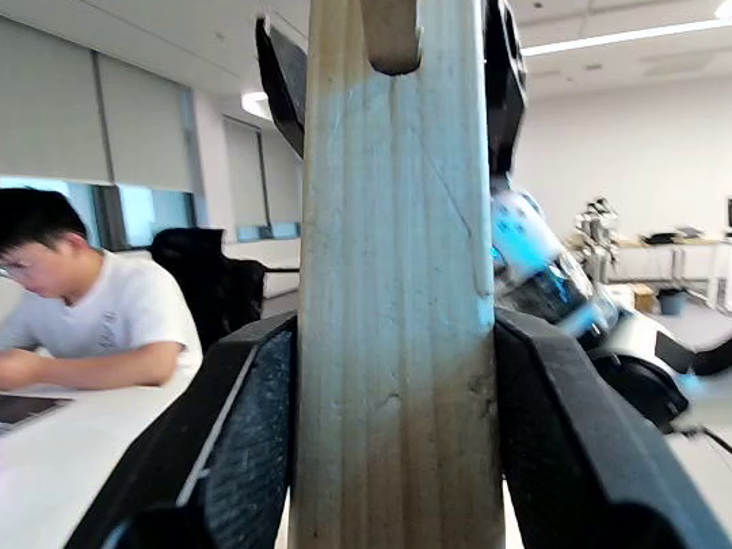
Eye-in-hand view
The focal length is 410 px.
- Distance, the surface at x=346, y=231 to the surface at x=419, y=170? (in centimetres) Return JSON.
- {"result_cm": 2.1}
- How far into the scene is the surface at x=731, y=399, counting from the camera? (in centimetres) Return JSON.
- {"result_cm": 25.0}
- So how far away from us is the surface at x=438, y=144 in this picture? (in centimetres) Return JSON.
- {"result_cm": 9.0}
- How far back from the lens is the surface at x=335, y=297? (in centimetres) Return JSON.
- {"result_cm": 8.5}
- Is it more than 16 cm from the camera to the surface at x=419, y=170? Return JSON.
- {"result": false}
